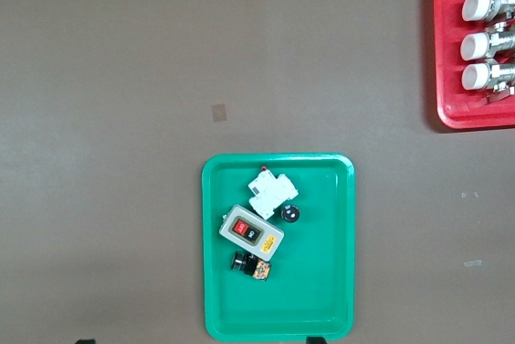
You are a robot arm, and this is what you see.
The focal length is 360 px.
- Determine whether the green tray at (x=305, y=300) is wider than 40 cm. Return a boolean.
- false
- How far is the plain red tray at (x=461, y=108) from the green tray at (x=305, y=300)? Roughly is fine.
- The estimated distance from the green tray at (x=305, y=300) to the plain red tray at (x=461, y=108) is 44 cm.
